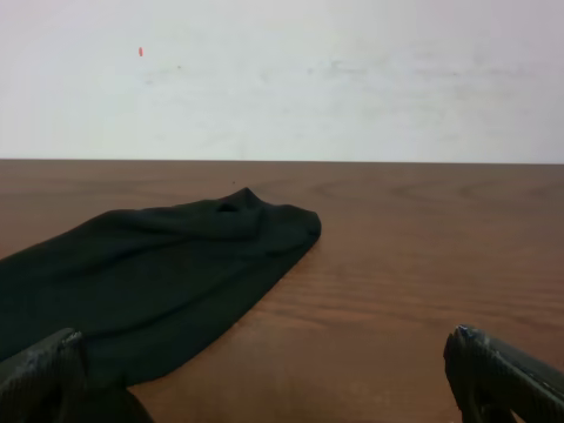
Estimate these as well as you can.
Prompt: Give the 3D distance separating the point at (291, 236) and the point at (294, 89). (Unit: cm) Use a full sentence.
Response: Going straight from the point at (291, 236) to the point at (294, 89) covers 26.5 centimetres.

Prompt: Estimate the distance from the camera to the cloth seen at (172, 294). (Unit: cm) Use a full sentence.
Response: Seen from the camera, the cloth seen at (172, 294) lies at a depth of 33.3 centimetres.

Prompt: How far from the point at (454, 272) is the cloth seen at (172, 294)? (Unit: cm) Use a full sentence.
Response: distance from the cloth seen at (172, 294) to the point at (454, 272) is roughly 27.7 centimetres

